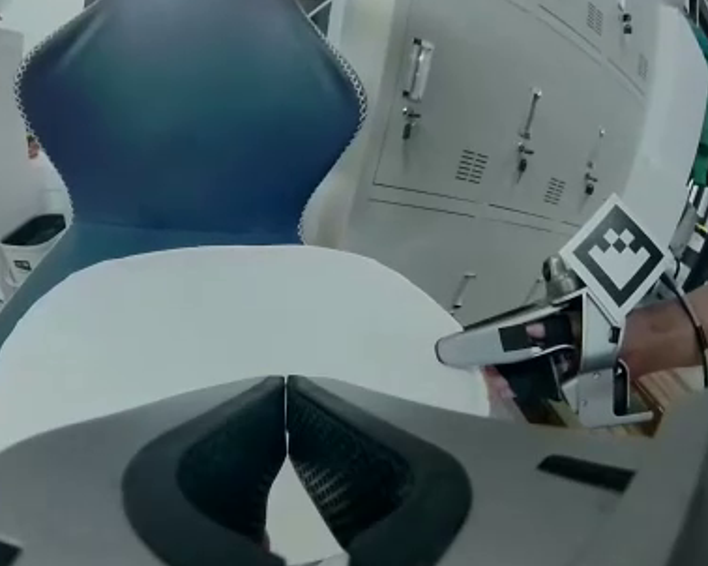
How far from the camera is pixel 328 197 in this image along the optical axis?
2.138 ft

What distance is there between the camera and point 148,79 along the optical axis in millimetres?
246

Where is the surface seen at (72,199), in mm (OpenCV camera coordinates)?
(-410, -111, 276)

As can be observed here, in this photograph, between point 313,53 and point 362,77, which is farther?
point 362,77

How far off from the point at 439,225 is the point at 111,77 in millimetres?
655

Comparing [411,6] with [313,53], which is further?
[411,6]

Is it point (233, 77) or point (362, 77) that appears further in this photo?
point (362, 77)

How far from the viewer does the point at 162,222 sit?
0.352 m

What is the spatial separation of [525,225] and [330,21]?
973mm

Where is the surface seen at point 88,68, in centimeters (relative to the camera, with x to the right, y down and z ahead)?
(-32.7, -27.1, 19.5)

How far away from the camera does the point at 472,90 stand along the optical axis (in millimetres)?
476

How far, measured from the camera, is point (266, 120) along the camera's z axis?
1.092ft

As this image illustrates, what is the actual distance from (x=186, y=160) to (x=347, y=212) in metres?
0.323

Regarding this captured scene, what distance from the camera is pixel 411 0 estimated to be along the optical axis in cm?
35.4

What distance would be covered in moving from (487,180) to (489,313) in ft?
1.378

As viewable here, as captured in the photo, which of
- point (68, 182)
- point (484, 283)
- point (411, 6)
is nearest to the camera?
point (68, 182)

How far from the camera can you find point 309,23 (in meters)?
0.317

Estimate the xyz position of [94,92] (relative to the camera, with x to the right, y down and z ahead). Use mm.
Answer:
(-324, -240, 214)

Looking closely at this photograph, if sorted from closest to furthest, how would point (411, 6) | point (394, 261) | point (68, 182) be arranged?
point (68, 182) < point (411, 6) < point (394, 261)

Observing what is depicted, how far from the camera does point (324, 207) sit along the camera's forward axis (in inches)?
26.46

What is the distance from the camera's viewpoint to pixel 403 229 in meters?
0.605

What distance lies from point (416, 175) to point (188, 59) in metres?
0.449

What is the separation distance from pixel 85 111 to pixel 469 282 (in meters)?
0.864
